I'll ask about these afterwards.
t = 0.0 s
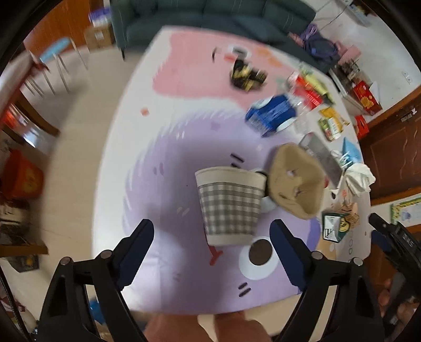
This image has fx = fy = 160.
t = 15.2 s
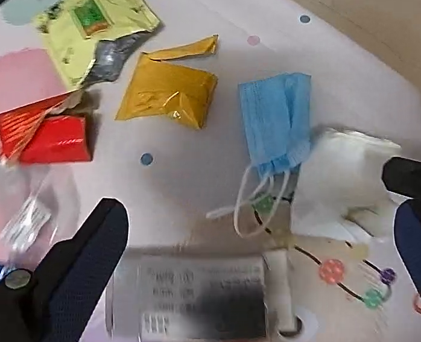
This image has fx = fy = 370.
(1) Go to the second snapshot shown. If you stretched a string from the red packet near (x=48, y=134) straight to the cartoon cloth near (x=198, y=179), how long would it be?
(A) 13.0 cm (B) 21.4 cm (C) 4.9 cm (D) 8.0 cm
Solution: (A) 13.0 cm
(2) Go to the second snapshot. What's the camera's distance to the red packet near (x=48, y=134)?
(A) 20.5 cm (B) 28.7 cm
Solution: (B) 28.7 cm
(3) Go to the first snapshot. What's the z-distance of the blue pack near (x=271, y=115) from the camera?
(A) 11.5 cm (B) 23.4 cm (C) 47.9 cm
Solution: (B) 23.4 cm
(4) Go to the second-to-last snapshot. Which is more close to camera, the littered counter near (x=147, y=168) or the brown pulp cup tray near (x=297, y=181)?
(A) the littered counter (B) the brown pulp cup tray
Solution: (A) the littered counter
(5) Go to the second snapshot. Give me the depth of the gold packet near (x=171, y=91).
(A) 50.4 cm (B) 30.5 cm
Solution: (B) 30.5 cm
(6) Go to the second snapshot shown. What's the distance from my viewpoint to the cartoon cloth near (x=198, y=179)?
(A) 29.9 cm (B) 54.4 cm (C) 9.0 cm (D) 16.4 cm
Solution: (A) 29.9 cm
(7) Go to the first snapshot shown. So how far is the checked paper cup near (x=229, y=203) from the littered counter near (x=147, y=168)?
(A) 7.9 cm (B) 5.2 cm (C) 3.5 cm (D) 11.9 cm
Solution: (D) 11.9 cm
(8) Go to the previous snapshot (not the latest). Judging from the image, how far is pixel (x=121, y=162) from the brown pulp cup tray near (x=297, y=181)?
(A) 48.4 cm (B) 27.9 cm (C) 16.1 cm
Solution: (B) 27.9 cm
